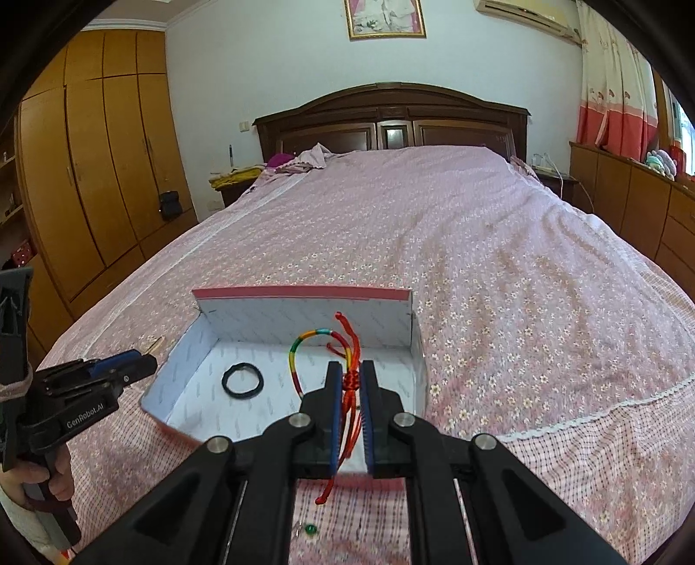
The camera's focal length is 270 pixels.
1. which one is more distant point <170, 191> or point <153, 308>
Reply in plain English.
I think point <170, 191>.
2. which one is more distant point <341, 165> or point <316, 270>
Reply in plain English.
I think point <341, 165>.
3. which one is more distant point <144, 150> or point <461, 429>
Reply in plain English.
I think point <144, 150>.
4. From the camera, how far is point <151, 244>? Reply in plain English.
About 1.72 m.
